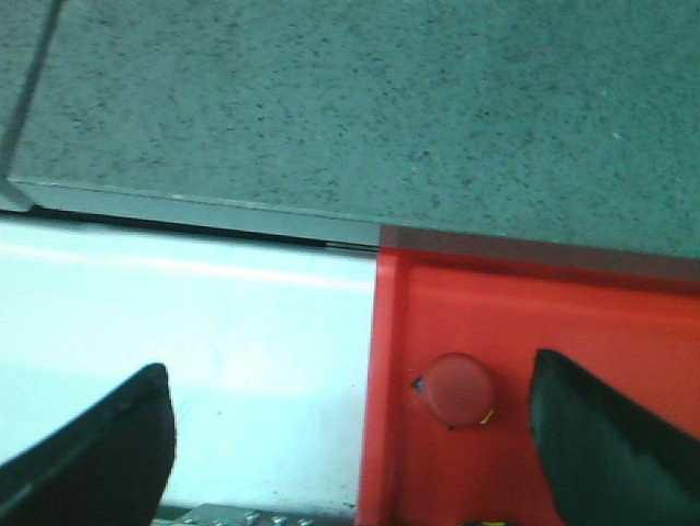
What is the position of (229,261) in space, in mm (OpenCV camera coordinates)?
(-85, -1, 382)

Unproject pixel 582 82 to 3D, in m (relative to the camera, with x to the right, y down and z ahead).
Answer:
(0.135, -0.105, 0.317)

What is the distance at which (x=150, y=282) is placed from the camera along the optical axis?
378mm

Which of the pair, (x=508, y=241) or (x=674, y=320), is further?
(x=674, y=320)

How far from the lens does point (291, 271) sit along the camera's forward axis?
0.381 m

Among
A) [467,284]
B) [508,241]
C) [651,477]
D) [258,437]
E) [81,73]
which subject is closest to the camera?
[651,477]

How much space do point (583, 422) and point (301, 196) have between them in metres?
0.221

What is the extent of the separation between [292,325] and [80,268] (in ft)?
0.508

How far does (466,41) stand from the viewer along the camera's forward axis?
325 mm

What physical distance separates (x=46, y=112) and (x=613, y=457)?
1.084 feet

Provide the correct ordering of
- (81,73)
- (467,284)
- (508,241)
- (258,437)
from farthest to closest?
(467,284)
(258,437)
(81,73)
(508,241)

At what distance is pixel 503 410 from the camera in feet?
1.159

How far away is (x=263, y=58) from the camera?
1.051ft

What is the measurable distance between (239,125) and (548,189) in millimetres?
176

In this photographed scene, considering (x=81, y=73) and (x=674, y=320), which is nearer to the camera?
(x=81, y=73)

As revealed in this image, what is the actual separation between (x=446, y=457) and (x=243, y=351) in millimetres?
147

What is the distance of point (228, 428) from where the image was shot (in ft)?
1.152

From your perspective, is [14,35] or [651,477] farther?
[14,35]

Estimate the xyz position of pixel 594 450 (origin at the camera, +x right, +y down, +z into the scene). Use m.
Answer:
(0.040, 0.031, 0.090)

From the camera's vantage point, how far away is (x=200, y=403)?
0.356m

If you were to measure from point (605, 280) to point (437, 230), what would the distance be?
13.9cm

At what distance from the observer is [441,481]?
340mm

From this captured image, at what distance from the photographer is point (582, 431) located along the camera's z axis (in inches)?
3.69
